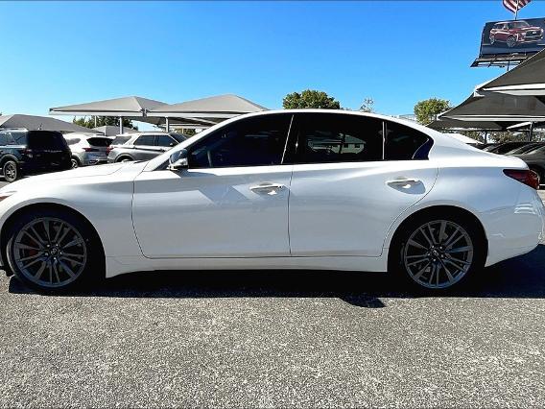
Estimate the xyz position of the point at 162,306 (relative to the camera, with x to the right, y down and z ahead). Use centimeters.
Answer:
(-87, 81, 318)

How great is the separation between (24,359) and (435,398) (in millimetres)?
2330

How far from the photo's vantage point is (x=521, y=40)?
1692 inches

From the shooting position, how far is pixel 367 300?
3376 millimetres

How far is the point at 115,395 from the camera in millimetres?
2068

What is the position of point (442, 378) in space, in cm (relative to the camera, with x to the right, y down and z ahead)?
(95, 97, 228)

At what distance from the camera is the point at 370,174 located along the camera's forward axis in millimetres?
3377

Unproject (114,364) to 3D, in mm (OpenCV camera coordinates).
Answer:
(-930, 940, 2347)

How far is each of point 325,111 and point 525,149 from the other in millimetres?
12742

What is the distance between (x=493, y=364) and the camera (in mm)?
2441

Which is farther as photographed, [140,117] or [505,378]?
[140,117]

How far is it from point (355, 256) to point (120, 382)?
2.02 m

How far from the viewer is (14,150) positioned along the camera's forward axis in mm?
13459

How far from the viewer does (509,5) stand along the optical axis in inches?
1443

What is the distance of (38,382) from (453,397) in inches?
86.6

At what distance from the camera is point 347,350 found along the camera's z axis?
8.36 feet

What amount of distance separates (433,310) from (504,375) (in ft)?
2.90

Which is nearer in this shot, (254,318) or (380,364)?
(380,364)

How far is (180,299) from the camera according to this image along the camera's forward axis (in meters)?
3.34

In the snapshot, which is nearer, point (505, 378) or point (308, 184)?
point (505, 378)

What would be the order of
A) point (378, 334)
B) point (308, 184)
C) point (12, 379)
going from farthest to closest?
1. point (308, 184)
2. point (378, 334)
3. point (12, 379)

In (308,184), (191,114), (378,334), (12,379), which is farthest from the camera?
(191,114)

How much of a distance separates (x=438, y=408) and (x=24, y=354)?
2.37m
